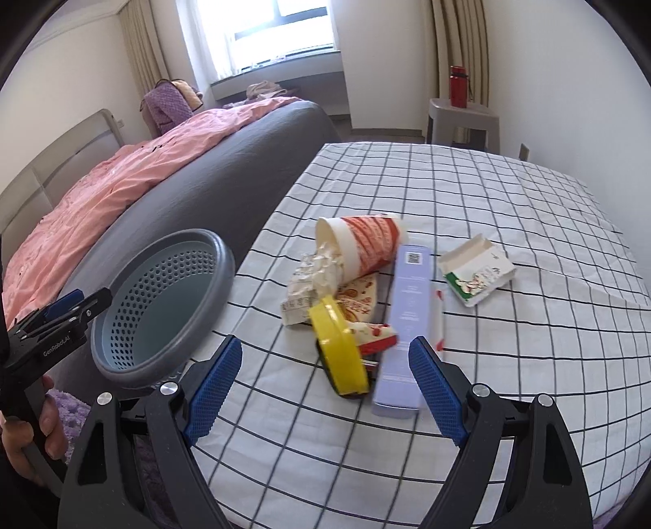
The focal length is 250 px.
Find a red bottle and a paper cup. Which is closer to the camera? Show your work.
Red bottle: pixel (462, 96), depth ≈ 71.1 cm
Paper cup: pixel (367, 241), depth ≈ 22.6 cm
Comparison: 22.6 < 71.1
Closer: paper cup
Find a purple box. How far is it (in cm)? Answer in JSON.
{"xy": [396, 395], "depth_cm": 14.3}
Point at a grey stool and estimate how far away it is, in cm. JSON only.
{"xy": [475, 118], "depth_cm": 69.6}
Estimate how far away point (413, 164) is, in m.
0.440
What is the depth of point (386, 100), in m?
1.551
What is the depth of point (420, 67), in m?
1.237
